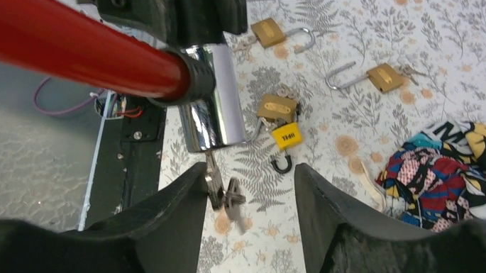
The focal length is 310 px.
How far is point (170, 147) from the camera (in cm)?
56.9
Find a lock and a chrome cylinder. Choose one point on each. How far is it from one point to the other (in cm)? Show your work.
Lock: at (268, 32), depth ≈ 65.8 cm
Chrome cylinder: at (211, 115), depth ≈ 11.5 cm
Difference in the image plane ≈ 21.2 cm
Depth difference = 65.8 - 11.5 = 54.3 cm
Total distance = √(difference in the image plane² + depth difference²) = √(21.2² + 54.3²) = 58.3 cm
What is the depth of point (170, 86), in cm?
8.1
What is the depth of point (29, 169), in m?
0.565
